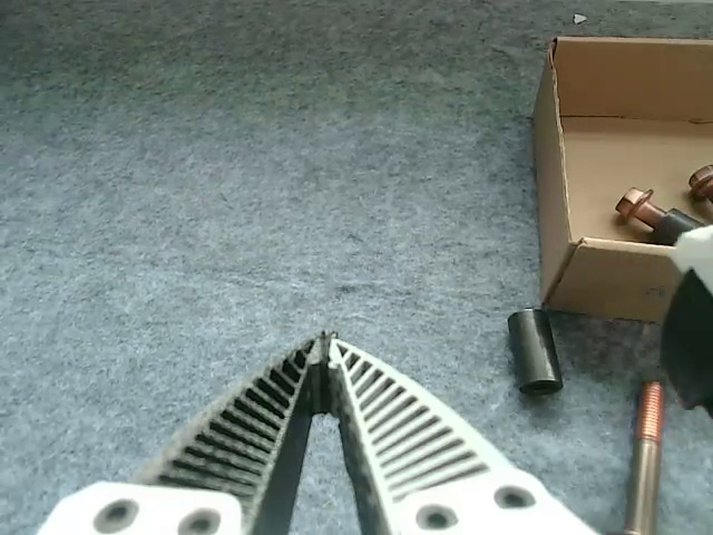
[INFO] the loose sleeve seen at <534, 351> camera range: 21 centimeters.
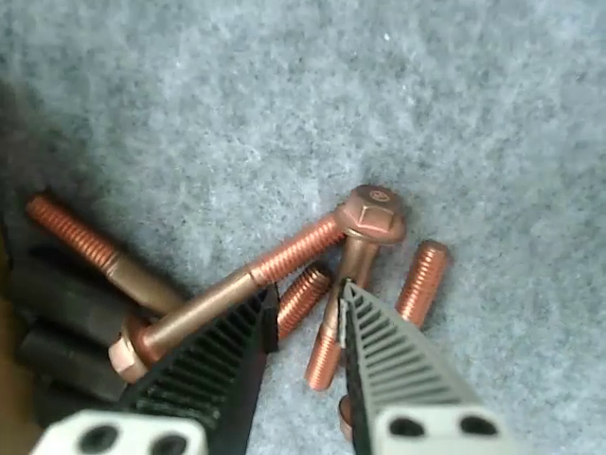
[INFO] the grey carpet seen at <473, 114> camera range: 11 centimeters.
